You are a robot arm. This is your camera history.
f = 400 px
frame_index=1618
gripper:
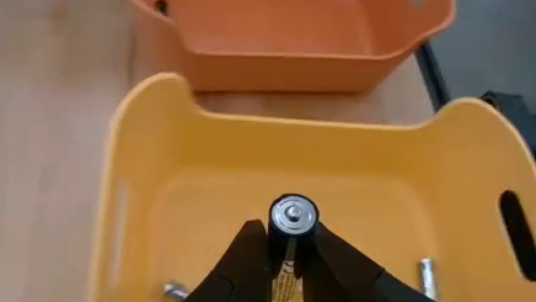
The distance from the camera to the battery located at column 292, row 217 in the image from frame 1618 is 0.089 metres.
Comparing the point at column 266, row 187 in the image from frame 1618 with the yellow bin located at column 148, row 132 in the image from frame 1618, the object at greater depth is the point at column 266, row 187 in the image from frame 1618.
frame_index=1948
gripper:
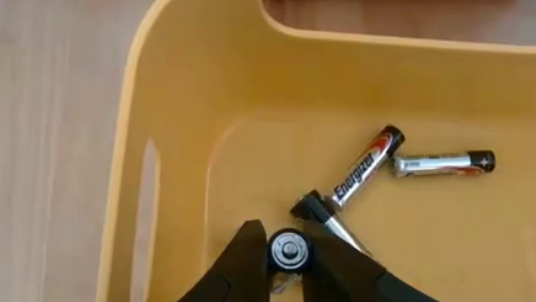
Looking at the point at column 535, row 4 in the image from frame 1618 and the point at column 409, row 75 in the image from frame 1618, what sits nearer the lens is the point at column 409, row 75 in the image from frame 1618.
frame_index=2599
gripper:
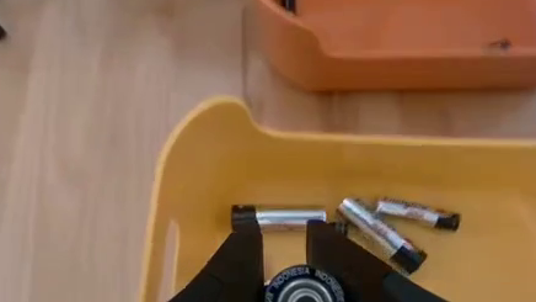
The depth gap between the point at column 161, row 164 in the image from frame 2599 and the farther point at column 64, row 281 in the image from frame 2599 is 0.064 metres.
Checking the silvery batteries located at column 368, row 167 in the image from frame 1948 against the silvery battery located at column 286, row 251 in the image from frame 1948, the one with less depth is the silvery battery.
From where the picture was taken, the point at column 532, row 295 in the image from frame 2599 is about 0.203 metres away.
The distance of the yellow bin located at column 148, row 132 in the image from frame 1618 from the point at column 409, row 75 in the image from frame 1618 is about 0.240 metres.
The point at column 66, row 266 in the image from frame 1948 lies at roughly 0.159 metres from the camera.
